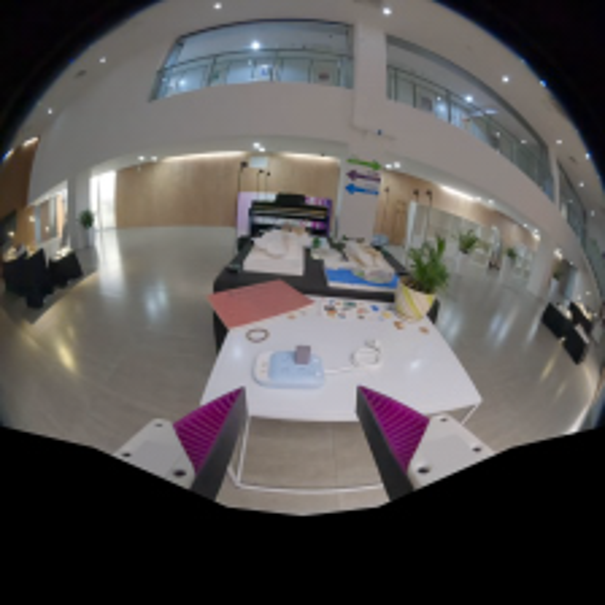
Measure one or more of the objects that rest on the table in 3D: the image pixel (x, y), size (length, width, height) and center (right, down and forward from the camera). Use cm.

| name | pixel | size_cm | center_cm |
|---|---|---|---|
| light blue power strip | [274, 368] | [17.8, 9.2, 3.4] | [-3.9, 18.5, 60.5] |

